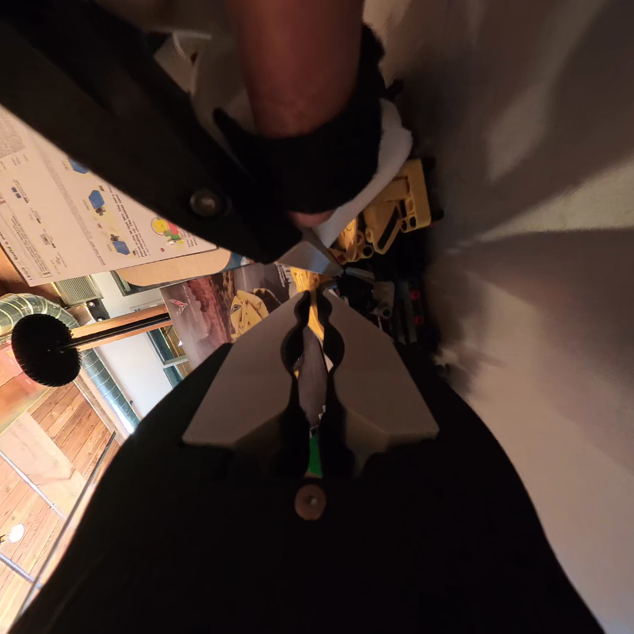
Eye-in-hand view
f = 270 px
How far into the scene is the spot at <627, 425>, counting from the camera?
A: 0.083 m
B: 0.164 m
A

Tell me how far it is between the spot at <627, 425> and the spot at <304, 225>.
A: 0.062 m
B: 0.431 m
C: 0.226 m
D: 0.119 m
D

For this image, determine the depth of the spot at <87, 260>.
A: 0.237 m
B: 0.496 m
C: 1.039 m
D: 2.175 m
B

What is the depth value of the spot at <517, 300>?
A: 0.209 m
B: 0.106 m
B

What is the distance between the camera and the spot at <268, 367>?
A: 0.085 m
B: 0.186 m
A

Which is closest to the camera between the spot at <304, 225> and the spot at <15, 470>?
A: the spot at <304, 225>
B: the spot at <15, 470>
A

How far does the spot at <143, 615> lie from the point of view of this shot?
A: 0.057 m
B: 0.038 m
B

